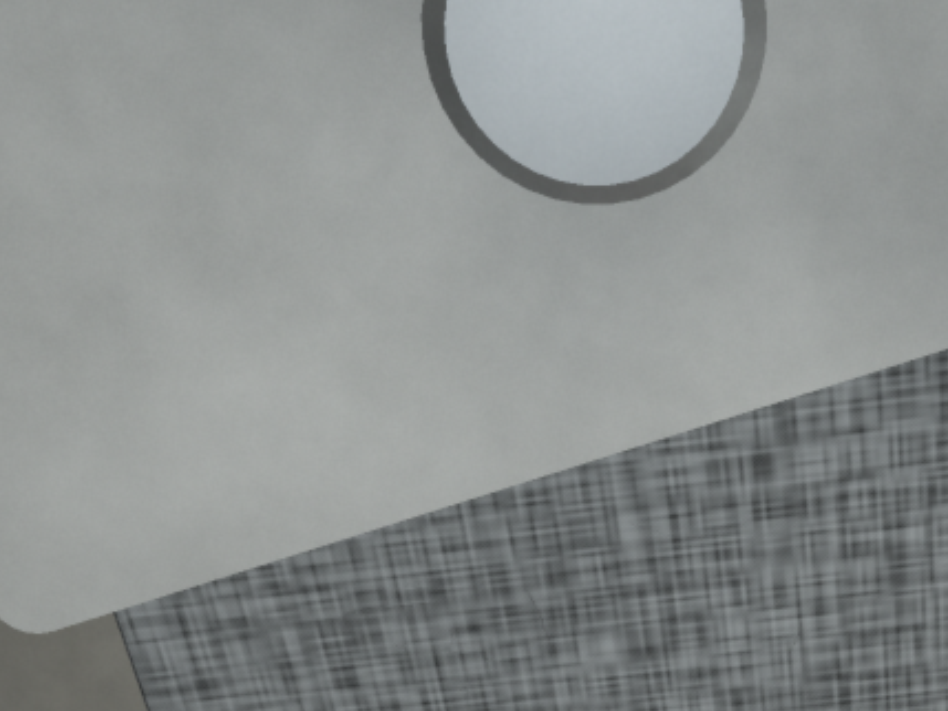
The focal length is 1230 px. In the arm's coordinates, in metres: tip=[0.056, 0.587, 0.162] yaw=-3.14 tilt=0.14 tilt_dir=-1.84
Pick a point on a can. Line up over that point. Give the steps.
Can: at (595, 47)
Where the gripper would land: (584, 131)
Offset right in the image ≈ 0.004 m
Offset up in the image ≈ 0.037 m
Image right, in the arm's axes = (cos(yaw), sin(yaw)) = (cos(-3.14), sin(-3.14)) = (-1.000, -0.002)
Image up, in the arm's axes = (-sin(yaw), cos(yaw)) = (0.002, -1.000)
Move = offset right × image right + offset up × image up = 0.004 × (-1.000, -0.002) + 0.037 × (0.002, -1.000) = (-0.004, -0.037) m
New position = tip + move = (0.056, 0.587) + (-0.004, -0.037) = (0.052, 0.550) m
Distance to move = √((-0.004)² + (-0.037)²) = 0.037 m
Lined up to begin with (within 0.02 m)? 0.037 ≥ 0.02, so no
